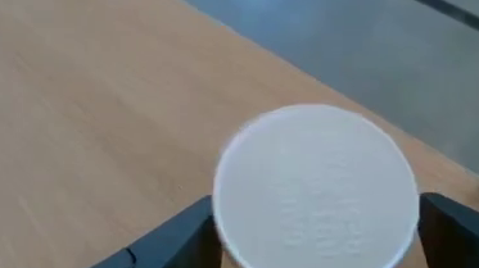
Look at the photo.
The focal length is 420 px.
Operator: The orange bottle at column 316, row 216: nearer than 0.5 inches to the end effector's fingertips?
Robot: Nope
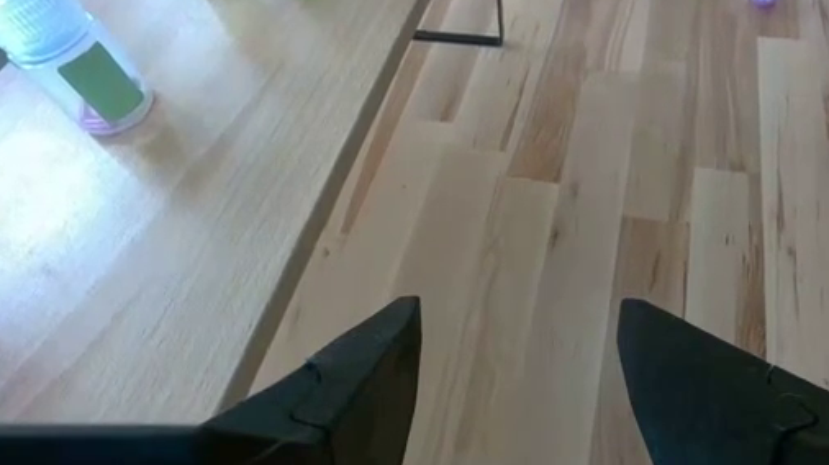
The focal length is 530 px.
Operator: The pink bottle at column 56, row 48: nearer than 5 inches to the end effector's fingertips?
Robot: Nope
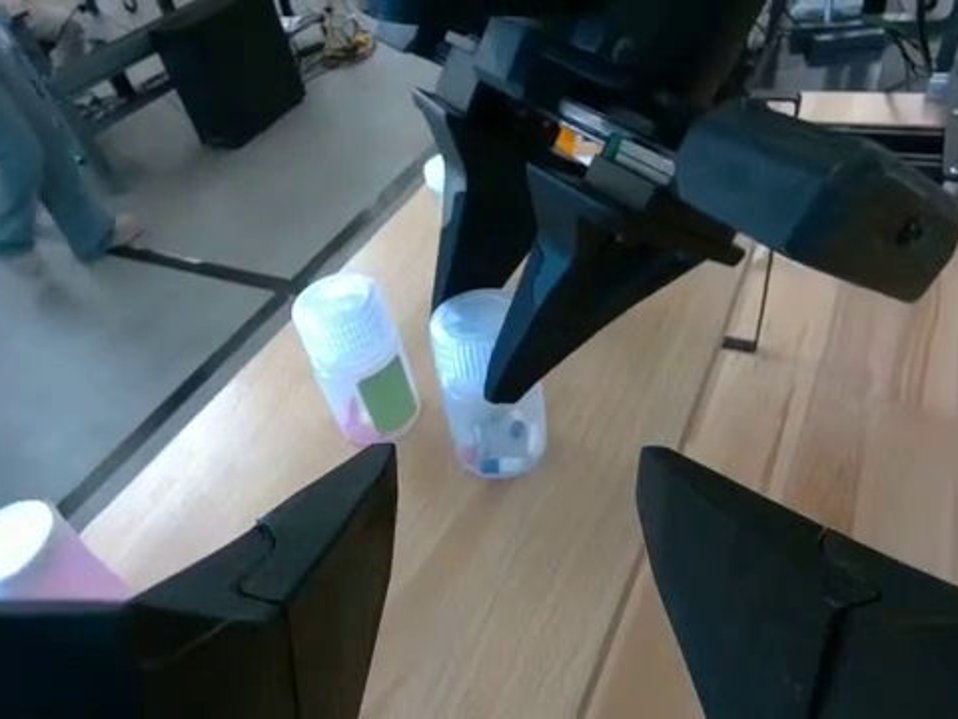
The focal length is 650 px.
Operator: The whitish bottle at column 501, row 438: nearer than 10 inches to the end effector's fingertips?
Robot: Yep
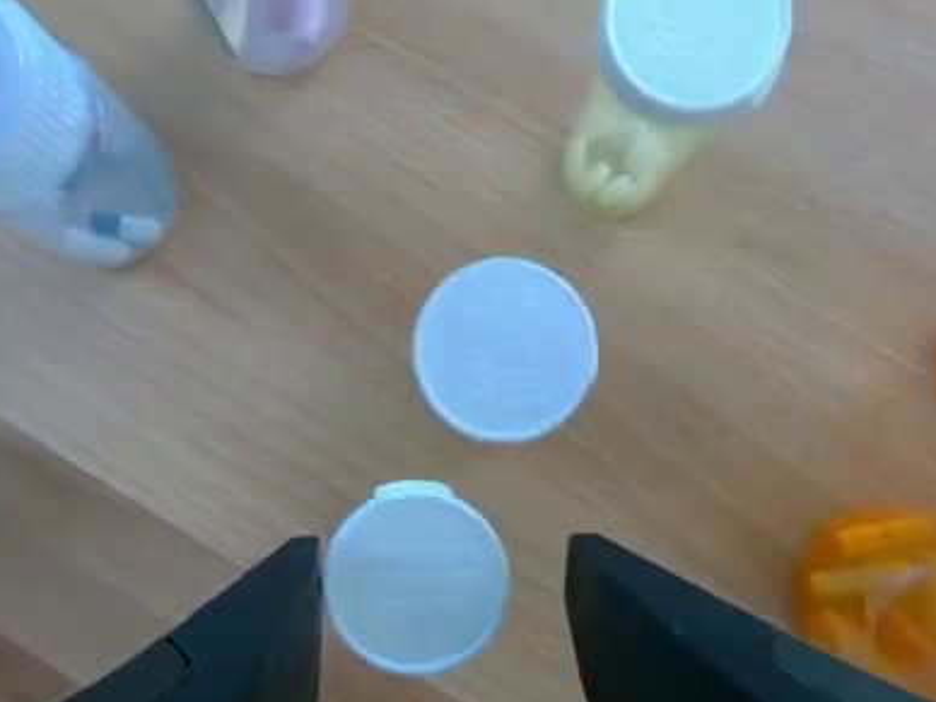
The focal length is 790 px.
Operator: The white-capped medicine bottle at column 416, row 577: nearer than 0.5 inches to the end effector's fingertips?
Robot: Nope
